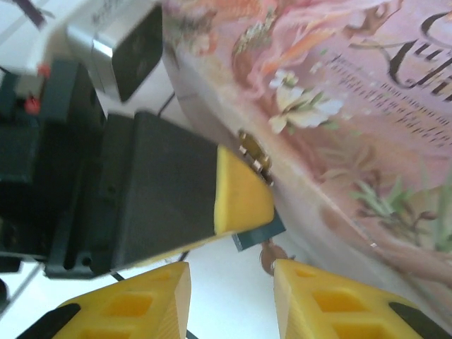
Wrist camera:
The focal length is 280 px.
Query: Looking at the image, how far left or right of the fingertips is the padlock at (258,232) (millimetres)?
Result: Right: 12 millimetres.
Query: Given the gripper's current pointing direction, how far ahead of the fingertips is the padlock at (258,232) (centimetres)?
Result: About 3.1 centimetres.
